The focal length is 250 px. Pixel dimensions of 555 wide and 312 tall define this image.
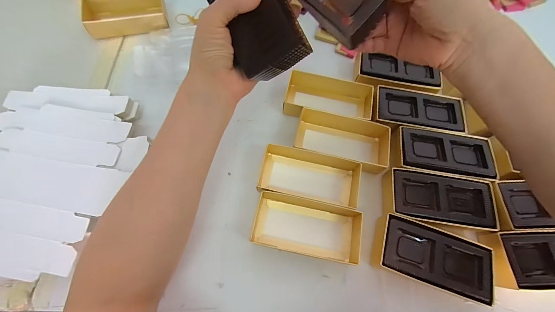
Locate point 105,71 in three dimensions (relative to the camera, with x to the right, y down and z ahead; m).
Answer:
(-0.251, -0.123, 0.373)

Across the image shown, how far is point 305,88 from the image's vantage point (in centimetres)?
36.9

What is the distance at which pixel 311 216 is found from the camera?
1.009ft

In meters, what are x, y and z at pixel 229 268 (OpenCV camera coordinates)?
(-0.053, 0.124, 0.280)

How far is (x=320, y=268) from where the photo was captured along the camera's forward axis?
0.286m

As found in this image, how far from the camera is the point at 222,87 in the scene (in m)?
0.246

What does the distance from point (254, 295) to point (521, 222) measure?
0.305m

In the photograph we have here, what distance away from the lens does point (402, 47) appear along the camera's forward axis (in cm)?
25.7

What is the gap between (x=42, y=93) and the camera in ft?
1.094

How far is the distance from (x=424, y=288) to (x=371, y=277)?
0.193 feet

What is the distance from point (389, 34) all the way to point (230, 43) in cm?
16.4

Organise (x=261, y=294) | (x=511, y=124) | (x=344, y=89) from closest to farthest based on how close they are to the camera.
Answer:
(x=511, y=124) < (x=261, y=294) < (x=344, y=89)

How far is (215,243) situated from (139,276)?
93 mm

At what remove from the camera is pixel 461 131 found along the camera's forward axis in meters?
0.326

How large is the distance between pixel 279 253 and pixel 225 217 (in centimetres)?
7.5

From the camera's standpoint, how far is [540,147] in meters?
0.208

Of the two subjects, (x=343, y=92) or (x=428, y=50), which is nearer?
(x=428, y=50)

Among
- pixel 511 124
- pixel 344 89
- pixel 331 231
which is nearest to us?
pixel 511 124

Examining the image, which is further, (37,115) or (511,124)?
(37,115)

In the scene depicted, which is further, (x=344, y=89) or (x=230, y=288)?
(x=344, y=89)

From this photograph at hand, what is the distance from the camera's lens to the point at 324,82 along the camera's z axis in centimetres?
36.2

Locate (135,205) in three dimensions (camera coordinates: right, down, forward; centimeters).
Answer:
(-12.2, 4.2, 21.9)

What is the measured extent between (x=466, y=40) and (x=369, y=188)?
17.9 centimetres
